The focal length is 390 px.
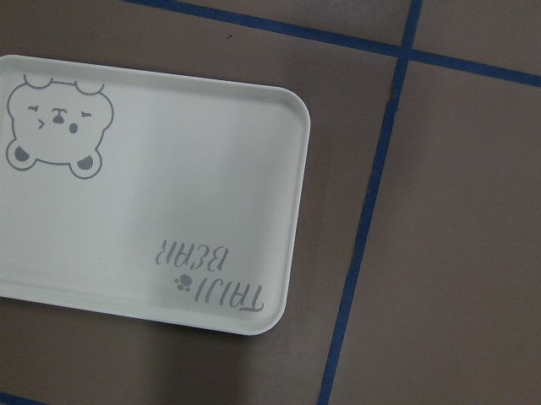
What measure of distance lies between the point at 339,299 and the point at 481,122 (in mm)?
205

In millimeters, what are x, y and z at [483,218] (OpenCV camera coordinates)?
(191, 16, 352)

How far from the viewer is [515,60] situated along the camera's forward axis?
1.149 feet

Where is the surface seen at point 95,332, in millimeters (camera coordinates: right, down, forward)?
(-165, 123, 367)

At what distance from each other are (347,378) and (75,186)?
1.012 feet

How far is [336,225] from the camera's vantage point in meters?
0.36

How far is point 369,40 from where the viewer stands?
0.36 meters

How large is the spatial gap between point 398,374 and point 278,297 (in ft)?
0.42

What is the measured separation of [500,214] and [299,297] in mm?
195

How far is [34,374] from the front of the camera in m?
0.37

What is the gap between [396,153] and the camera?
35.5 cm

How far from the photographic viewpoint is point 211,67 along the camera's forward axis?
36.2cm

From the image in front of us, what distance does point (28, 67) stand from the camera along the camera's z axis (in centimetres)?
36.6

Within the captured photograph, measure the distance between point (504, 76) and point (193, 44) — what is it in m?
0.28

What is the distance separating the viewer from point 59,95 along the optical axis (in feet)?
1.20

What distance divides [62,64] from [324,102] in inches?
9.72

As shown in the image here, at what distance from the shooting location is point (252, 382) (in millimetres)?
361

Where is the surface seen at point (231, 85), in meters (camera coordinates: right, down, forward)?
(-0.037, -0.106, 0.357)
